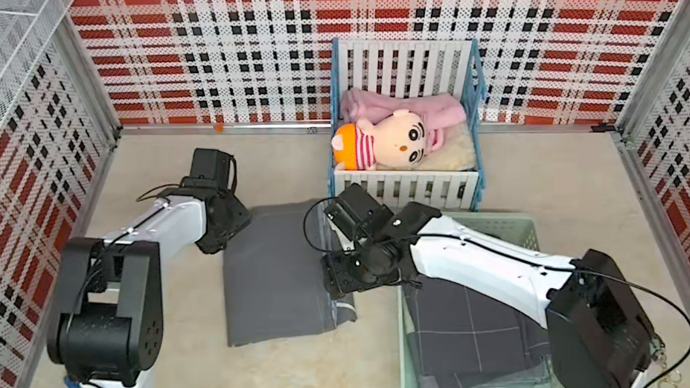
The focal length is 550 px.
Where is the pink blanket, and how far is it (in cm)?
(356, 105), 108.3 cm
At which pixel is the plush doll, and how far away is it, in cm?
(399, 139), 101.3 cm
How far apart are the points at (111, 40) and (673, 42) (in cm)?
111.8
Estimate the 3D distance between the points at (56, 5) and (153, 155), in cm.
43.5
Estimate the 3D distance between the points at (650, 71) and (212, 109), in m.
0.963
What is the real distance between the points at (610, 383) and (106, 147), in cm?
113.9
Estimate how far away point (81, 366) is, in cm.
52.3
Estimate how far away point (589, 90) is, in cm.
121.3
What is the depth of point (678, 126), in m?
1.099
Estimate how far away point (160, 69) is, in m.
1.172
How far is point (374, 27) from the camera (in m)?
1.097
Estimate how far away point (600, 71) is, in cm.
117.3
